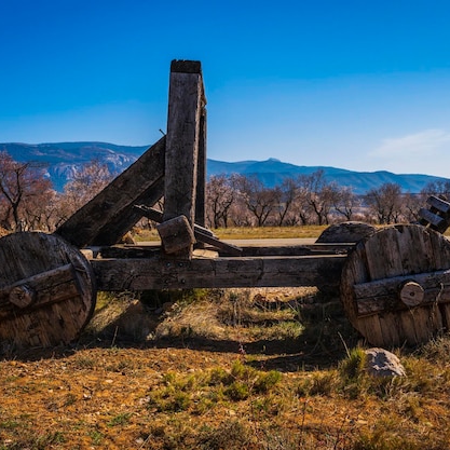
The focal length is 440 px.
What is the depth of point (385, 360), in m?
3.771
